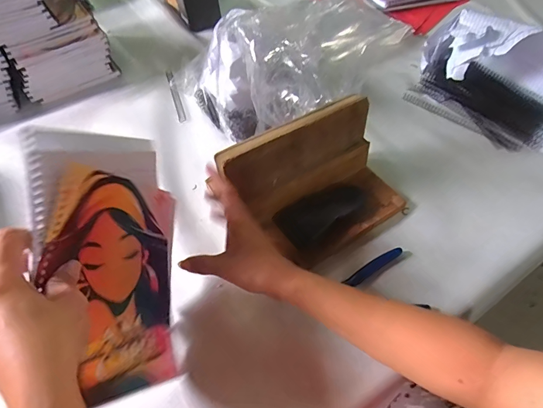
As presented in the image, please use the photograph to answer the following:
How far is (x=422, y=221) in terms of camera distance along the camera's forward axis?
0.489 m

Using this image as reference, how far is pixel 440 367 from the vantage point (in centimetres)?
31.6

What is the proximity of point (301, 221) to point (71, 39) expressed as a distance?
0.531 meters

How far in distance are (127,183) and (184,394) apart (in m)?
0.221

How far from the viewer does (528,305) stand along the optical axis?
46.55 inches

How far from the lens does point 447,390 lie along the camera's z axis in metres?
0.319

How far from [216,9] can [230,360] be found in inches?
28.57

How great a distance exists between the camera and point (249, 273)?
0.356 metres

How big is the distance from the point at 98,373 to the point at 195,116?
450 millimetres

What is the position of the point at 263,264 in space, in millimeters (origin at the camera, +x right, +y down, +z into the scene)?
(-7, 58, 357)

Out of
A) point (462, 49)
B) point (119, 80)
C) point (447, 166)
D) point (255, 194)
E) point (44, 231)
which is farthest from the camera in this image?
point (119, 80)

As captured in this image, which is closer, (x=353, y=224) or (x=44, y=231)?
(x=44, y=231)

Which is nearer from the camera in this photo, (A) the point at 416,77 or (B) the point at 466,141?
(B) the point at 466,141

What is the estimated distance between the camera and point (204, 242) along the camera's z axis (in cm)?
49.8

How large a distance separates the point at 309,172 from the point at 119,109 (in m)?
0.406

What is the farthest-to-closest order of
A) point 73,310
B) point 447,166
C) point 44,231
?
point 447,166 → point 44,231 → point 73,310

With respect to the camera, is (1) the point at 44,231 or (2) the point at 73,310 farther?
(1) the point at 44,231

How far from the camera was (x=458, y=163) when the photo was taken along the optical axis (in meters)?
0.543

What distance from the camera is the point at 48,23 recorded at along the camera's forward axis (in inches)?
25.04

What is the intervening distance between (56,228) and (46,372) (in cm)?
10.9

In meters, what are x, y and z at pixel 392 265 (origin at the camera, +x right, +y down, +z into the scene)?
(0.153, 0.078, 0.457)

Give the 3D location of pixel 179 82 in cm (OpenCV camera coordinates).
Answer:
(-16.9, -22.4, 69.9)

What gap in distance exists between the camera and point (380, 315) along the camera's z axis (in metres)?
0.332
